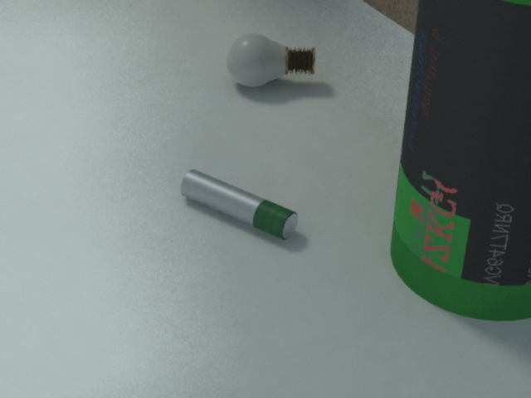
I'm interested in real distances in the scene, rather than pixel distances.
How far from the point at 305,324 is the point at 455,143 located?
7.6cm

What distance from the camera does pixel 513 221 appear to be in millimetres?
335

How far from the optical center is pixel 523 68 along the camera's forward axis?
0.999ft

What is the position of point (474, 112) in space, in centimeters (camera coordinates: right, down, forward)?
(5.9, -2.4, 31.8)

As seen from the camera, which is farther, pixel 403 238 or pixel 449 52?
pixel 403 238

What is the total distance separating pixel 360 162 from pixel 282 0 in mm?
138

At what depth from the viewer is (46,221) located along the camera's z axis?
395 millimetres

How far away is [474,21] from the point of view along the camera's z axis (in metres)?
0.304

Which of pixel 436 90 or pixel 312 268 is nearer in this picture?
pixel 436 90

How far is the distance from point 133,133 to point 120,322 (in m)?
0.108

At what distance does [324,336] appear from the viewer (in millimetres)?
351

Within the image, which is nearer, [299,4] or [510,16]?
[510,16]

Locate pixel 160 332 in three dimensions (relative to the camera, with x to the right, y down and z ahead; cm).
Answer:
(-3.3, 4.2, 35.1)

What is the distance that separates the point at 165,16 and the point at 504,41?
0.249 metres

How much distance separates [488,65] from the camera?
0.308m

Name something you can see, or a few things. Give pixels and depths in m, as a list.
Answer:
- bulb (265,60): 0.458 m

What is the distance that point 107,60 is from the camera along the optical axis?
1.598 feet

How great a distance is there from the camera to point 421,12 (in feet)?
1.069
